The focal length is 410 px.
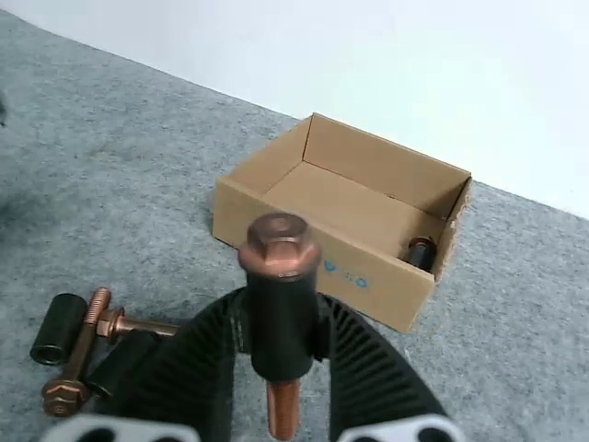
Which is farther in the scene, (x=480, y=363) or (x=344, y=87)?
(x=344, y=87)

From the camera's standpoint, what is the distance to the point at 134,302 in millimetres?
247

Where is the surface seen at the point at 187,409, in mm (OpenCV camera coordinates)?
(-22, 36, 79)

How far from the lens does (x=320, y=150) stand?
1.287 ft

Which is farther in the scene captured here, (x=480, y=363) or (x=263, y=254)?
(x=480, y=363)

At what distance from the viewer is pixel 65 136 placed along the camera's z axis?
0.372 meters

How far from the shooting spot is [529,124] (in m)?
0.400

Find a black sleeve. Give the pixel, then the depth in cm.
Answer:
[281, 322], 10.7 cm

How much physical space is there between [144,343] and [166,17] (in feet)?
1.367

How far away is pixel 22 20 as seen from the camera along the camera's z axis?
1.916 feet

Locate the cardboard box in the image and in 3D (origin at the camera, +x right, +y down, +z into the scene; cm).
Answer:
(241,210), at (-4.2, -0.7, 27.3)

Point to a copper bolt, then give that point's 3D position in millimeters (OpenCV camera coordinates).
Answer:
(275, 246), at (-7, 6, 100)

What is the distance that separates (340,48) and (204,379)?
1.338ft

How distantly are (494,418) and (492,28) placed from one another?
321 mm

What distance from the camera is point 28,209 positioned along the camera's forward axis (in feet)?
0.959

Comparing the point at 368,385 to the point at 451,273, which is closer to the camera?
the point at 368,385

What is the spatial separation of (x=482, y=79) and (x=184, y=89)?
324mm

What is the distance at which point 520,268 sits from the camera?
0.339 metres

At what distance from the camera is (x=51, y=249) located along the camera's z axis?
10.57 inches

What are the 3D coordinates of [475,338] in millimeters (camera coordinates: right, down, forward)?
(111, 76, 272)
